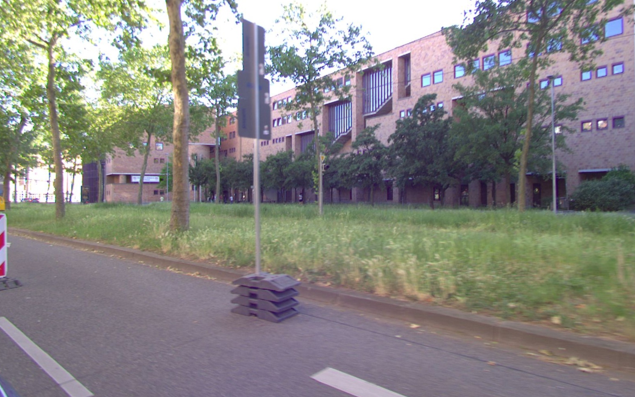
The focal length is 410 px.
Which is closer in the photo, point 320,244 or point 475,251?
point 475,251

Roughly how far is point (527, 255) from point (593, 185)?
101 feet

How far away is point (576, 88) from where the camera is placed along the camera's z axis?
36.0 meters

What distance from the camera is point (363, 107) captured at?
60627 millimetres

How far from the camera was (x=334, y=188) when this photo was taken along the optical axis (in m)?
47.2

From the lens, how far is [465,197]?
4913 centimetres

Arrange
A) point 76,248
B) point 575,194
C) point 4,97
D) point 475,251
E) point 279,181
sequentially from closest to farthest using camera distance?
point 475,251, point 76,248, point 4,97, point 575,194, point 279,181

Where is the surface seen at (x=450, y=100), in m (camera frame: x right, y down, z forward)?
(15.40, -11.07, 46.85)

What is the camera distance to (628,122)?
32965 millimetres

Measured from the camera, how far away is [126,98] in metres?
40.5

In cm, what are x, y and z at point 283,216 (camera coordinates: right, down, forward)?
(-181, 92, 2167)

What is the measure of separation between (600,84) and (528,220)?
27.9 metres

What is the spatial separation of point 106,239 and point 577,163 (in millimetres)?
38323

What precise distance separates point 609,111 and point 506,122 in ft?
41.8

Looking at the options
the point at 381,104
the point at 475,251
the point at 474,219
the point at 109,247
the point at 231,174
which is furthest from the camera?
the point at 381,104

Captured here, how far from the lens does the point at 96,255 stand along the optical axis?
34.1 feet

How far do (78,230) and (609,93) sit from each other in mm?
39680

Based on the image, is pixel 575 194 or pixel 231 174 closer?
pixel 575 194

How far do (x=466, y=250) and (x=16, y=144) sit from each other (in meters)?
28.2

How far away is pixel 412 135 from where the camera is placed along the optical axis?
100 feet

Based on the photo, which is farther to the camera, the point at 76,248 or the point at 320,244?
the point at 76,248

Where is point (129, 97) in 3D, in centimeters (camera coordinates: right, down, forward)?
(-1856, -973, 4007)

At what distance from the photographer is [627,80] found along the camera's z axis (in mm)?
32933
